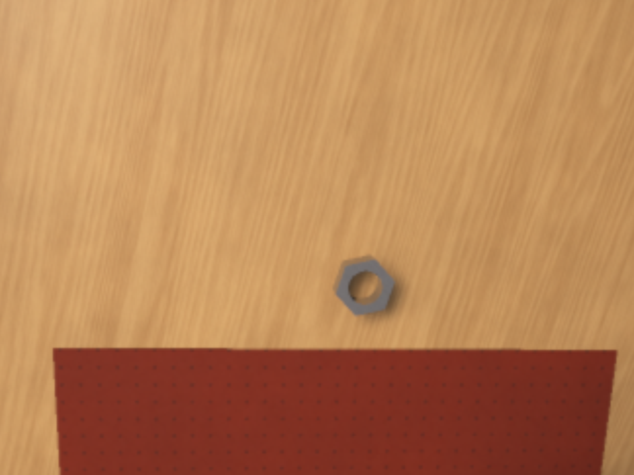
Prompt: The surface at (546,65) is how far from the camera?
Response: Approx. 37.6 cm

Prompt: The surface at (525,118) is how far from the camera?
Response: Approx. 37.9 cm

Prompt: The nut located at (372,300) is how far from the camera?
Response: Approx. 37.5 cm

Prompt: The surface at (529,335) is how far from the camera?
Response: Approx. 39.6 cm

Prompt: The surface at (220,407) is how far from the camera?
Response: Approx. 38.5 cm

Prompt: The surface at (306,210) is how far from the camera?
Response: Approx. 37.5 cm

Prompt: Q: distance between the surface at (220,407) and the nut located at (372,300)?
Response: Approx. 9.7 cm

Prompt: how far behind the surface at (53,28), depth-wise, is the surface at (560,472)?
Response: Approx. 5.8 cm

